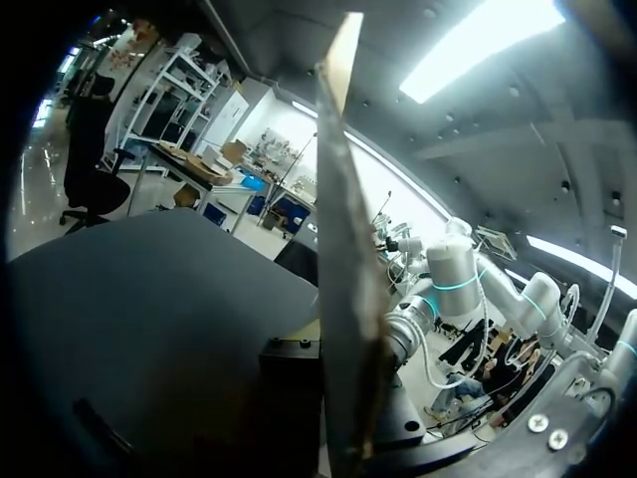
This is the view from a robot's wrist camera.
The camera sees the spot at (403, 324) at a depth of 0.34m.
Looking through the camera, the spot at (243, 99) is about 3.07m away.
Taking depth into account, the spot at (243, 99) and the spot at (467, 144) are 4.03m apart.
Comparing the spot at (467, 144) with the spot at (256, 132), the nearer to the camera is the spot at (467, 144).
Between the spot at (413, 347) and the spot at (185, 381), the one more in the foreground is the spot at (185, 381).
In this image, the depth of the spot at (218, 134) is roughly 3.20m.
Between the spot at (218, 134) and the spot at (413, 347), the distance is 4.32m.
